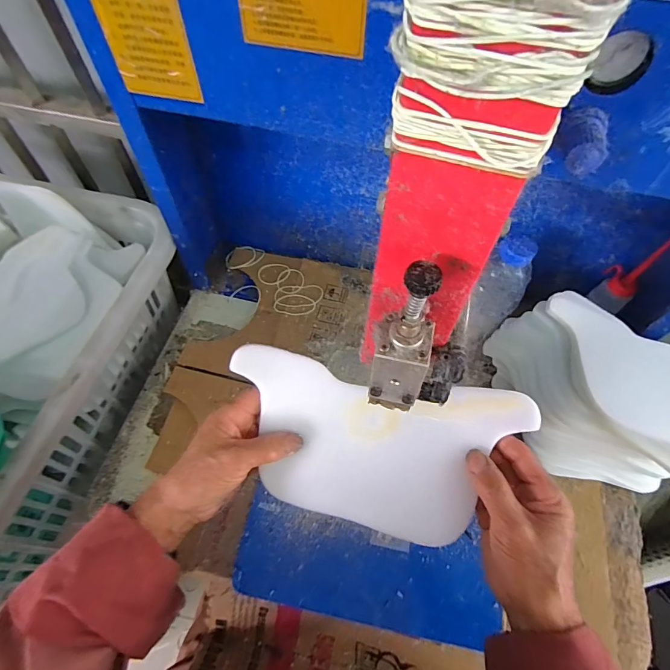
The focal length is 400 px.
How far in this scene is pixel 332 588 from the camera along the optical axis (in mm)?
445

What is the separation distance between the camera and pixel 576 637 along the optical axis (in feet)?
0.887

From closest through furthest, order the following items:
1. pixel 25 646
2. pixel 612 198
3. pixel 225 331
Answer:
pixel 25 646 < pixel 612 198 < pixel 225 331

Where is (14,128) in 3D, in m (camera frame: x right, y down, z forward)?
(-0.535, -0.345, 0.661)

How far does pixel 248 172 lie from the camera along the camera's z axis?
576mm

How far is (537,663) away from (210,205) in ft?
2.194

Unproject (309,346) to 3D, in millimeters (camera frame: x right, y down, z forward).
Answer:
(-39, 18, 606)

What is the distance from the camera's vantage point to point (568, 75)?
0.433 feet

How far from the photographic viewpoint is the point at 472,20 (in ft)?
0.413

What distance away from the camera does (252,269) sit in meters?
0.680

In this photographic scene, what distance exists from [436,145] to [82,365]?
0.463 m

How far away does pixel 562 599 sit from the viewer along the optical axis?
27.6cm

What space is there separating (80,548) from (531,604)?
0.328 metres

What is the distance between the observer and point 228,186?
1.995 ft

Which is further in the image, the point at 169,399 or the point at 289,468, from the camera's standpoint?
the point at 169,399

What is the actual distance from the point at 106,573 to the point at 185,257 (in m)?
0.434

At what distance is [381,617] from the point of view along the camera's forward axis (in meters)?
0.432

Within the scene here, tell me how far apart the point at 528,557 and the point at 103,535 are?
0.314 m

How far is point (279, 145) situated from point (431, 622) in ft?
1.987

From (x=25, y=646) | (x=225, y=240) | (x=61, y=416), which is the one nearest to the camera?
(x=25, y=646)

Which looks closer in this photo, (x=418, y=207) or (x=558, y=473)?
(x=418, y=207)

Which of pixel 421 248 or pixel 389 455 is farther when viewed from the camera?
pixel 389 455

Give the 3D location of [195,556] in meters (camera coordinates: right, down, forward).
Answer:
(-0.160, 0.255, 0.457)
